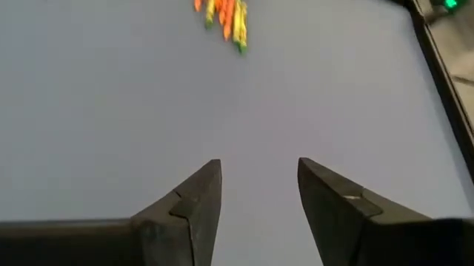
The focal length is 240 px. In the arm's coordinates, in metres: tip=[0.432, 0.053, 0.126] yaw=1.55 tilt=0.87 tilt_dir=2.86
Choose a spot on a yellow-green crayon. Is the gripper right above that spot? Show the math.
Yellow-green crayon: pixel (209, 15)
Spot straight below the gripper: (205, 211)
Gap right in the image ≈ -0.014 m
Gap up in the image ≈ 0.238 m
Image right, in the arm's axes = (cos(yaw), sin(yaw)) = (cos(1.55), sin(1.55)) = (0.021, 1.000)
Image up, in the arm's axes = (-sin(yaw), cos(yaw)) = (-1.000, 0.021)
Move = gap right × image right + gap up × image up = -0.014 × (0.021, 1.000) + 0.238 × (-1.000, 0.021) = (-0.238, -0.009) m
Goal = tip + move = (0.432, 0.053) + (-0.238, -0.009) = (0.194, 0.044) m
Length of the move = √((-0.238)² + (-0.009)²) = 0.238 m
Lined up (within 0.02 m)? 0.238 ≥ 0.02, so no
